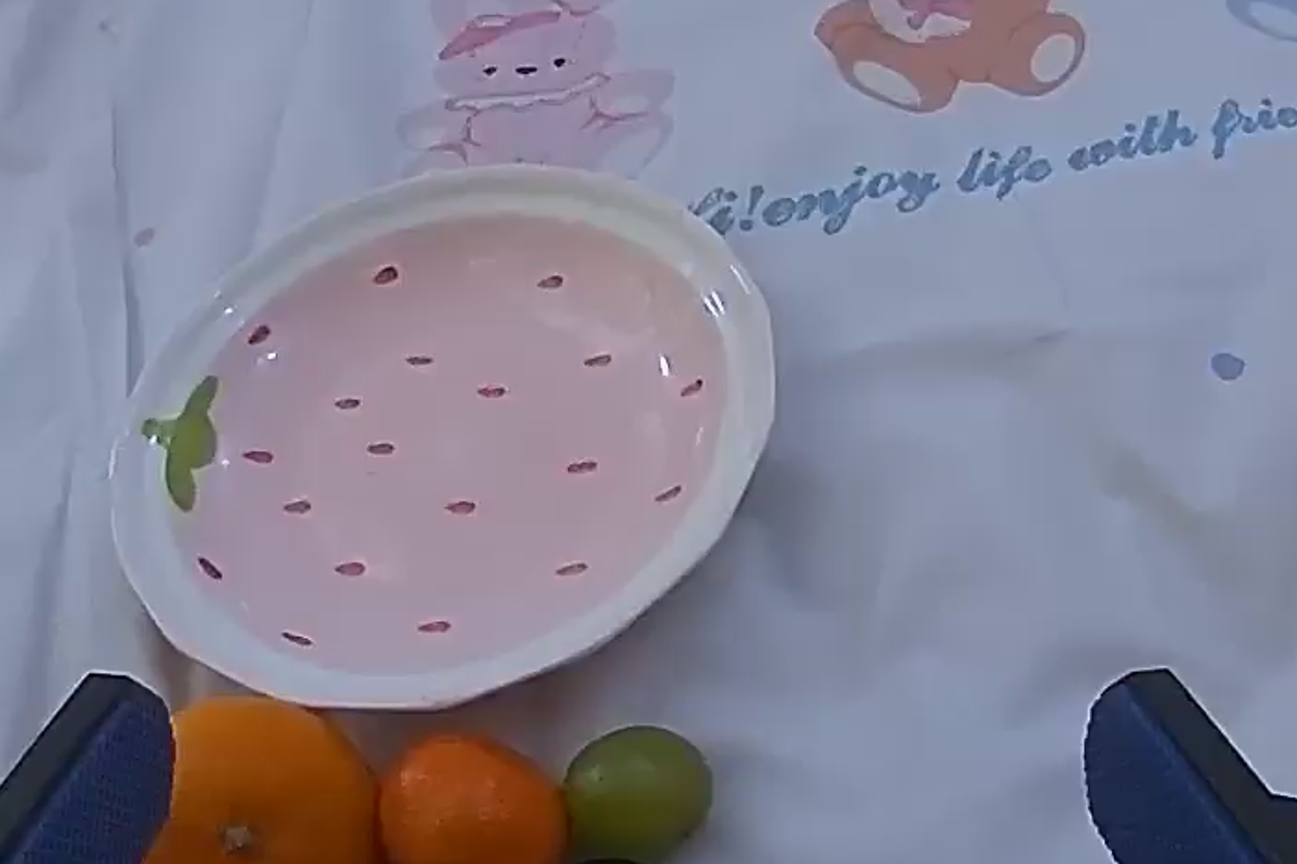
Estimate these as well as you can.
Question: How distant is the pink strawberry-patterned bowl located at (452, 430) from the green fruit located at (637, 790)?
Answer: 142 millimeters

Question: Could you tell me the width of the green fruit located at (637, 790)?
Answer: 32 millimeters

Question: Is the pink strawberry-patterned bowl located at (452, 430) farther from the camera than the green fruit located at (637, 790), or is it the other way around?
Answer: the pink strawberry-patterned bowl

